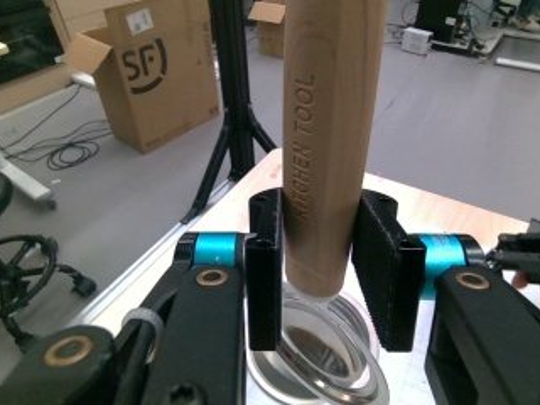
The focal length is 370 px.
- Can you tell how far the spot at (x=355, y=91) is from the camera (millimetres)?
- Roughly 80 millimetres from the viewpoint.
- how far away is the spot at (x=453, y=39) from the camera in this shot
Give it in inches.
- Its depth is about 101.5 inches.
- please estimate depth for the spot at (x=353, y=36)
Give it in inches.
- About 2.9 inches.
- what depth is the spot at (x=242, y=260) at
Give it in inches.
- Somewhere near 3.2 inches.
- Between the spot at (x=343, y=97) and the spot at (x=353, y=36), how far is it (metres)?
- About 0.012 metres apart.
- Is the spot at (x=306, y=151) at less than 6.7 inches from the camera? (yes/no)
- Yes.
